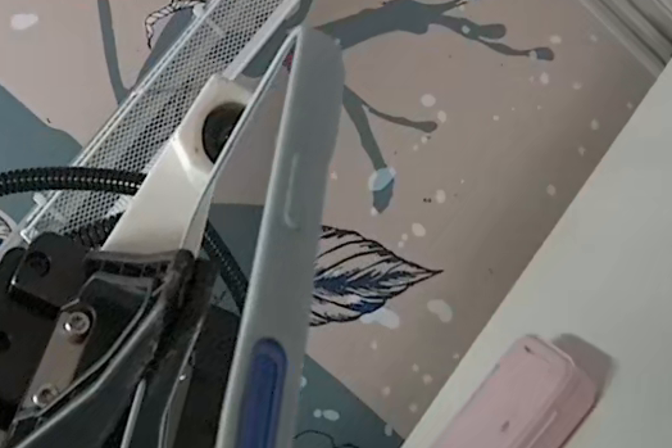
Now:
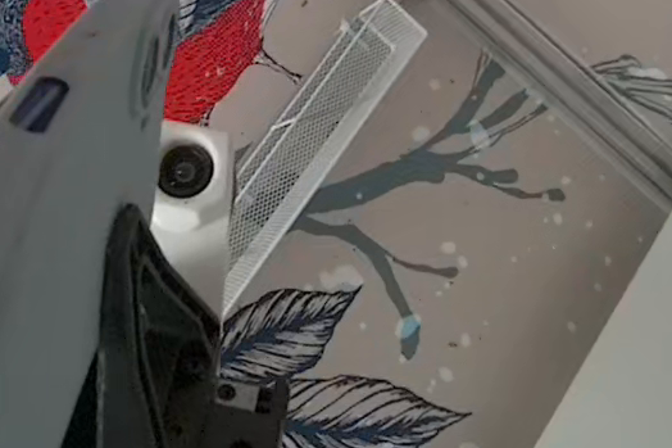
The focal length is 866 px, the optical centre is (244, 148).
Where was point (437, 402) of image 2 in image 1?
[408, 257]
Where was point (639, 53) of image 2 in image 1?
out of view
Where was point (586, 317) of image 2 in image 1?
[568, 181]
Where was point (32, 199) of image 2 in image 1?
moved
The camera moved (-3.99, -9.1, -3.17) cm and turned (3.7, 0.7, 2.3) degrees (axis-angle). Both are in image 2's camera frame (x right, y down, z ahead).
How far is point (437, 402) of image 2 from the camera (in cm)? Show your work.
Same point in image 1: (408, 257)
Lens distortion: small, but non-square pixels can throw off triangulation
Depth by eye ≈ 87.6 cm
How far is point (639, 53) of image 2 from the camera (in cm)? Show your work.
Same point in image 1: out of view, so can't triangulate
Depth by eye ≈ 82.7 cm
